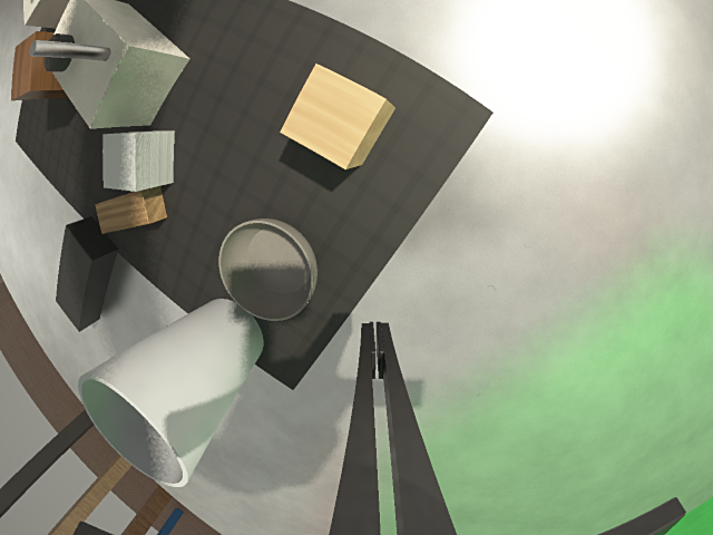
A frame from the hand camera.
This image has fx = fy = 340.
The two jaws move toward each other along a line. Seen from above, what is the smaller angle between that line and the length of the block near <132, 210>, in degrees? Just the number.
7

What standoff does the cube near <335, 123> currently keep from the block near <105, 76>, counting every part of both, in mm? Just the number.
99

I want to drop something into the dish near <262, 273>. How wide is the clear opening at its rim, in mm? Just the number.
57

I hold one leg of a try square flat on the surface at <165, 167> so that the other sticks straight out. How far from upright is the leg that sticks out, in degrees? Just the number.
90

